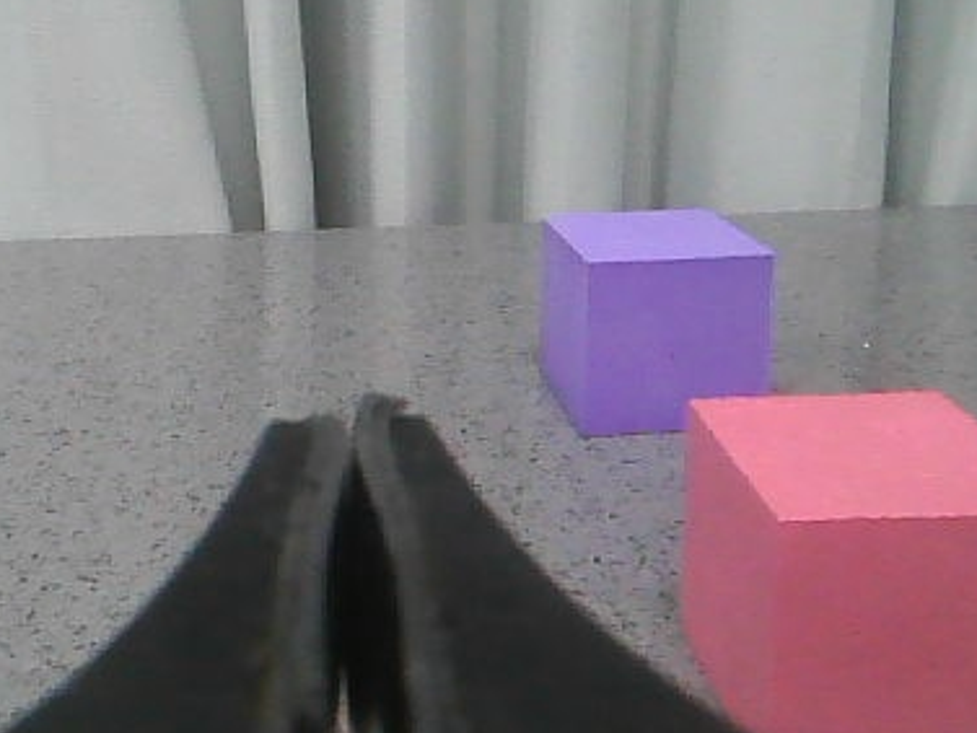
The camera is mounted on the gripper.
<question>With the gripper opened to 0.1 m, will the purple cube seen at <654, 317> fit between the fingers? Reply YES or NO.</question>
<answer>YES</answer>
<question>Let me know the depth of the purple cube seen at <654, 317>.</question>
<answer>It's 0.406 m away.</answer>
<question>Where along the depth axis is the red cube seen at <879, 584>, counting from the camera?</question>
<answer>Somewhere near 0.244 m.</answer>
